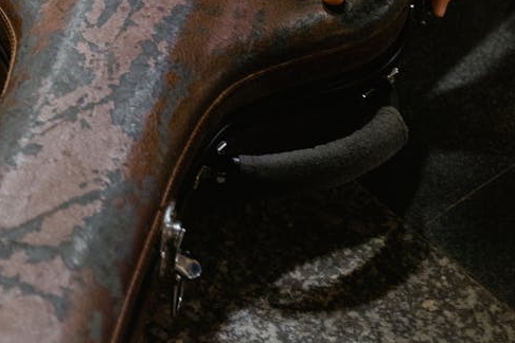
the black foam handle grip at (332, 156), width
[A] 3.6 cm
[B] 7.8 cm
A
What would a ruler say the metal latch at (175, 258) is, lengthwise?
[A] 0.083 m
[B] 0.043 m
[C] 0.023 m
A
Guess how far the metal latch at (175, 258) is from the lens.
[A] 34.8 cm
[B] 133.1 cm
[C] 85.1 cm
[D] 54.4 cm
B
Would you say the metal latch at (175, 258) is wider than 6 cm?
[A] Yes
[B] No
B
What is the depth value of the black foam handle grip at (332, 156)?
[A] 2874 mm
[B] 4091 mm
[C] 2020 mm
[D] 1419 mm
D
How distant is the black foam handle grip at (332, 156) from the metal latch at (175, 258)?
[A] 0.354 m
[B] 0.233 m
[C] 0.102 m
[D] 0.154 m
D
